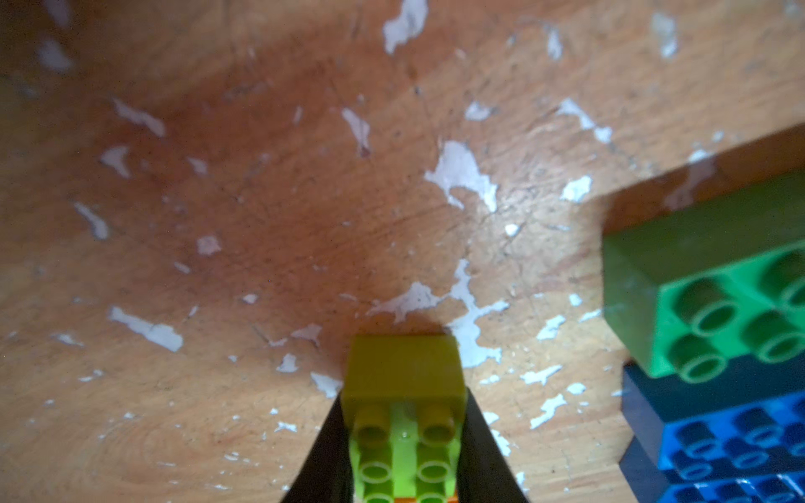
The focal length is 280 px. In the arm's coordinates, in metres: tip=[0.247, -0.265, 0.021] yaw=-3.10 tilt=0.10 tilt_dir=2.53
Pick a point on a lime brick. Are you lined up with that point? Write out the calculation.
Lime brick: at (403, 374)
Going straight down, the gripper lands at: (406, 403)
Offset right in the picture ≈ -0.002 m
Offset up in the picture ≈ 0.026 m
Picture right, in the arm's axes = (cos(yaw), sin(yaw)) = (cos(-3.10), sin(-3.10)) = (-0.999, -0.042)
Picture up, in the arm's axes = (-sin(yaw), cos(yaw)) = (0.042, -0.999)
Move = offset right · picture right + offset up · picture up = -0.002 · (-0.999, -0.042) + 0.026 · (0.042, -0.999) = (0.003, -0.026) m
New position = tip + move = (0.247, -0.265) + (0.003, -0.026) = (0.250, -0.291) m
Length of the move = √(0.003² + (-0.026)²) = 0.026 m
Lined up (within 0.02 m)? 0.026 ≥ 0.02, so no
